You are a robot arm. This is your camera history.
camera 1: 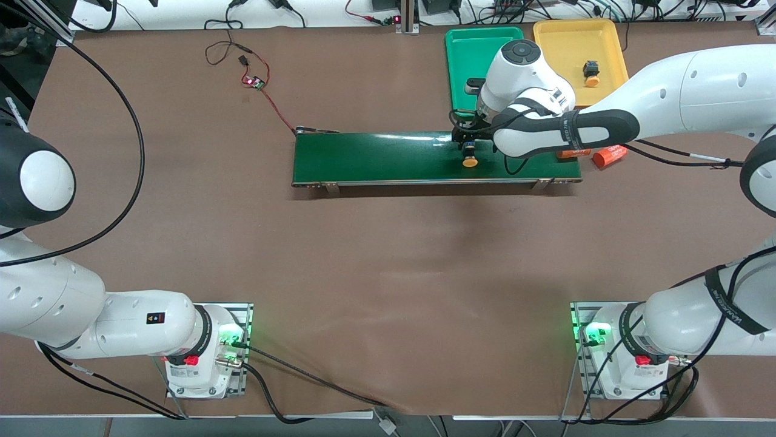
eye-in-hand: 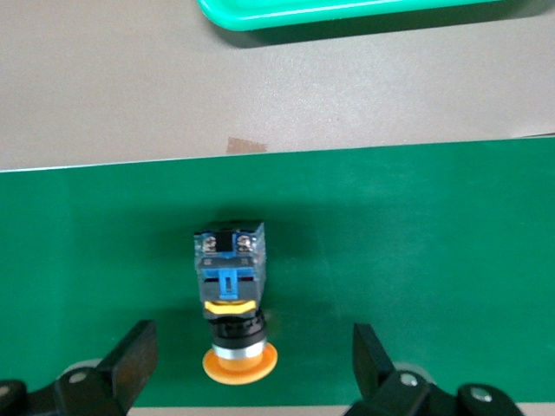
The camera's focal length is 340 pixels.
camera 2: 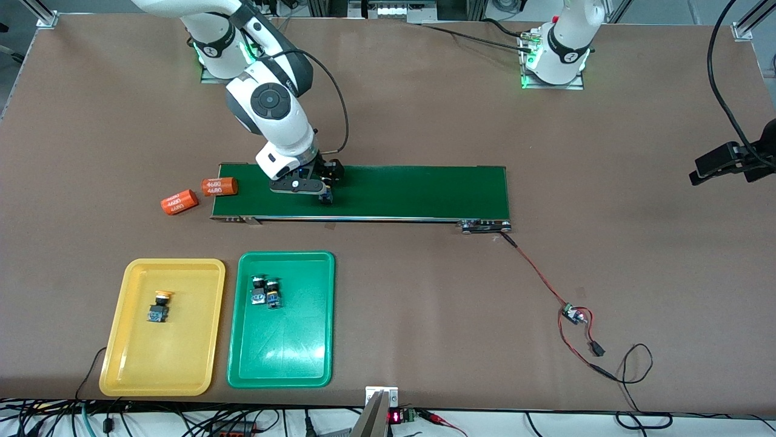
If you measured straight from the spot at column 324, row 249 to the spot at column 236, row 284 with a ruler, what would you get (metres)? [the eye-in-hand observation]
0.054
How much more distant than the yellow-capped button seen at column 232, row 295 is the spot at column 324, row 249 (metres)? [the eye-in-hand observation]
0.028
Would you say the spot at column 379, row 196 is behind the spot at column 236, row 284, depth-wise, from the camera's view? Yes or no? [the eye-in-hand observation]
yes
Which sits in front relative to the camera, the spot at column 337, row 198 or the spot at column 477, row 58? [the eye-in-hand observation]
spot at column 337, row 198
